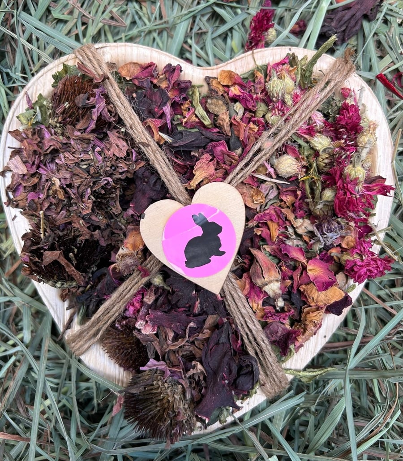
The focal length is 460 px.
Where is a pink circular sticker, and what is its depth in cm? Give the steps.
Position in the image: (199, 240)
Opposite edges: (163, 247), (235, 234)
Span in pixels = sqrt((235 - 163)^2 + (247 - 234)^2) = 73 px
Physical span: about 2.7 cm
Distance from the camera = focal length * physical span / span in pixels = 460 * 2.7 / 73 = 17.0 cm
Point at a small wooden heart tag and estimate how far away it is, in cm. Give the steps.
Position in the image: (197, 234)
Opposite edges: (152, 252), (244, 213)
Span in pixels = sqrt((244 - 152)^2 + (252 - 213)^2) = 100 px
Physical span: about 3.7 cm
Distance from the camera = focal length * physical span / span in pixels = 460 * 3.7 / 100 = 17.0 cm
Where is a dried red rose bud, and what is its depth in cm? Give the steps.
Position in the image: (267, 275)
Opposite edges: (253, 248), (281, 306)
Span in pixels = sqrt((281 - 253)^2 + (306 - 248)^2) = 64 px
Physical span: about 2.4 cm
Distance from the camera = focal length * physical span / span in pixels = 460 * 2.4 / 64 = 17.2 cm
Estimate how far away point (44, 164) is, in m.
0.169
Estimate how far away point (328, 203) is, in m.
0.174
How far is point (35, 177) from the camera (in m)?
0.170
